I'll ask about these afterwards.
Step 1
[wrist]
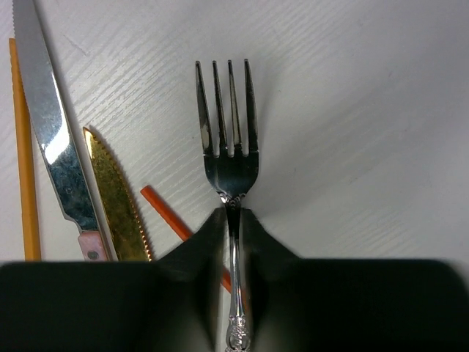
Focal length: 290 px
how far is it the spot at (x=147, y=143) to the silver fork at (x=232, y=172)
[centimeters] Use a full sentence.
A straight line from the spot at (x=147, y=143) to the silver fork at (x=232, y=172) would be 4.3 centimetres long.

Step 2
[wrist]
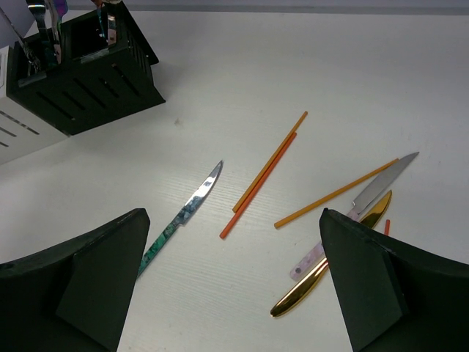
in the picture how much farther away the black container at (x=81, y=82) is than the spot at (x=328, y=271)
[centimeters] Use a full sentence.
The black container at (x=81, y=82) sits deeper in the scene than the spot at (x=328, y=271), by 7.5 centimetres.

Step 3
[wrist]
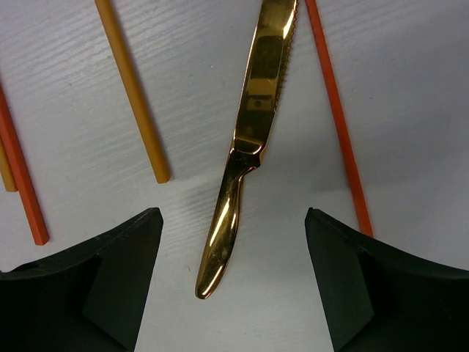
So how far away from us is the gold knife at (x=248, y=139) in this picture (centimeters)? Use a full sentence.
The camera depth at the gold knife at (x=248, y=139) is 15.0 centimetres.

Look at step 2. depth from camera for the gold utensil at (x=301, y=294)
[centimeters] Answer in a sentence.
The distance from the camera to the gold utensil at (x=301, y=294) comes out to 34.3 centimetres.

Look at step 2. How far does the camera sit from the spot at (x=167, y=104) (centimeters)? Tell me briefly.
The spot at (x=167, y=104) is at a depth of 50.3 centimetres.

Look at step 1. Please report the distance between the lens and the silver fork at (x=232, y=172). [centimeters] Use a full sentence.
The silver fork at (x=232, y=172) appears at a camera distance of 13.4 centimetres.

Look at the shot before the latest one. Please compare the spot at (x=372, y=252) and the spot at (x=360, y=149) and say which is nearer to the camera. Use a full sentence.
In the comparison between the spot at (x=372, y=252) and the spot at (x=360, y=149), the closer to the camera is the spot at (x=372, y=252).

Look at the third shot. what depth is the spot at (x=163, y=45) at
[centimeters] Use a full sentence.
The z-distance from the camera to the spot at (x=163, y=45) is 13.9 centimetres.

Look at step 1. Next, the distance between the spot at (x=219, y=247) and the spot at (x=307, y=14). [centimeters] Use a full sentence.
In the real scene, the spot at (x=219, y=247) and the spot at (x=307, y=14) are separated by 10.1 centimetres, point to point.

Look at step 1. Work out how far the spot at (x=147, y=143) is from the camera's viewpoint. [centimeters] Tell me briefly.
The spot at (x=147, y=143) sits 13.8 centimetres from the camera.

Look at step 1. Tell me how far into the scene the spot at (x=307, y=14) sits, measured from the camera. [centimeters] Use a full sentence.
In camera coordinates, the spot at (x=307, y=14) has a depth of 11.7 centimetres.

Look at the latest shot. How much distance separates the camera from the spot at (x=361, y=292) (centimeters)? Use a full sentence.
In camera coordinates, the spot at (x=361, y=292) has a depth of 8.2 centimetres.

